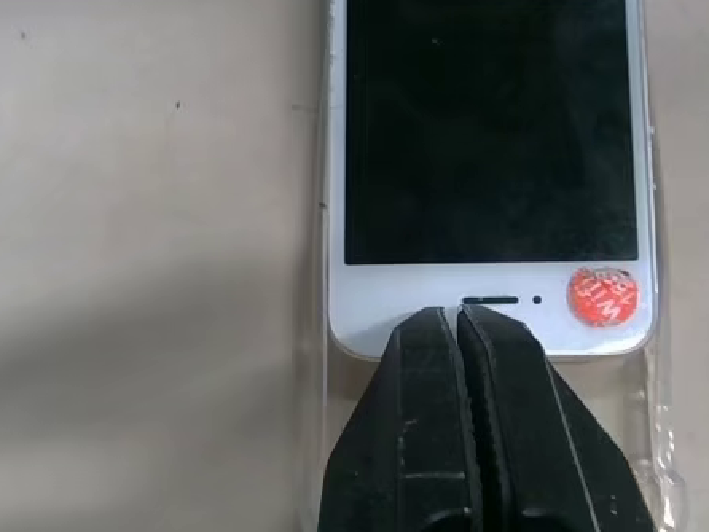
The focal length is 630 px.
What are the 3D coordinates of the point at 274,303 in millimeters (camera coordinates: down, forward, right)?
(6, 104, -13)

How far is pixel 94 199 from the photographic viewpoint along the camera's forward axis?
0.369 ft

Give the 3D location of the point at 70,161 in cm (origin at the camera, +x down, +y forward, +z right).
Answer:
(-1.8, 11.5, -5.0)

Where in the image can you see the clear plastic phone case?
(654, 446)

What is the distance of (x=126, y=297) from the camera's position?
0.107m

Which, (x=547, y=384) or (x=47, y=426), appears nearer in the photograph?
(x=547, y=384)

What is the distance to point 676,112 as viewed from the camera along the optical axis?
10.6 centimetres

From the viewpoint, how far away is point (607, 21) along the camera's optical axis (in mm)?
105

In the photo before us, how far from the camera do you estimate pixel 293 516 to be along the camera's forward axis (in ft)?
0.302

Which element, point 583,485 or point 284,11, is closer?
point 583,485

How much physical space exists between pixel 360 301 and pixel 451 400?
0.107 ft

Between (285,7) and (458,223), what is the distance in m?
0.052

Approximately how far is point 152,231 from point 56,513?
1.86 inches

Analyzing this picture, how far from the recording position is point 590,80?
4.13 inches

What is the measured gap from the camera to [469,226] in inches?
4.14

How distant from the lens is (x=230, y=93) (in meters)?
0.115

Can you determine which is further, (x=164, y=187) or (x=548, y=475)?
(x=164, y=187)

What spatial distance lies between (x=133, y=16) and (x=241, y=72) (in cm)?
2.5
